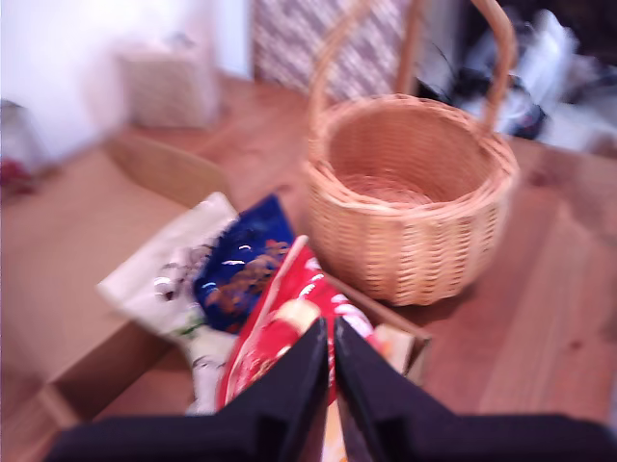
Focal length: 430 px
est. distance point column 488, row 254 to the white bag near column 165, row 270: 28 cm
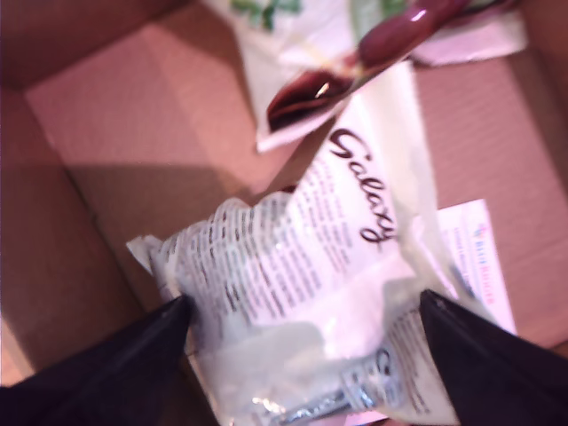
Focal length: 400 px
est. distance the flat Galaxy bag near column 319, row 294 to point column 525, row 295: 10 cm
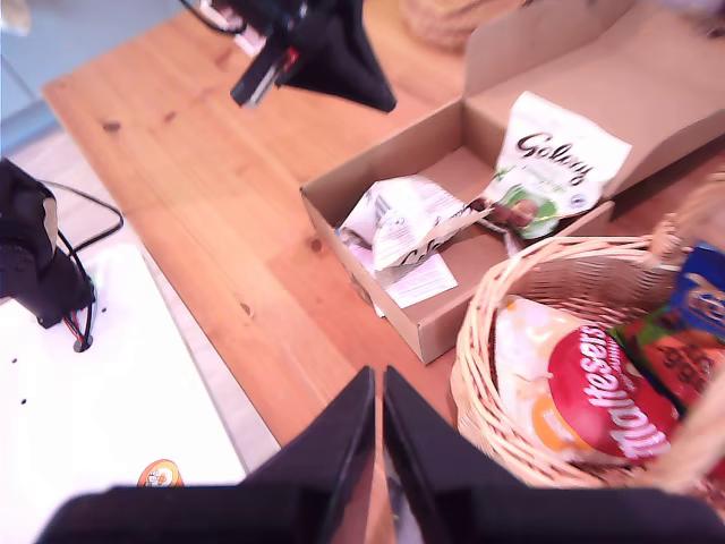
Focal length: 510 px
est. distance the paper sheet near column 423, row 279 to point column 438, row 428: 40 cm
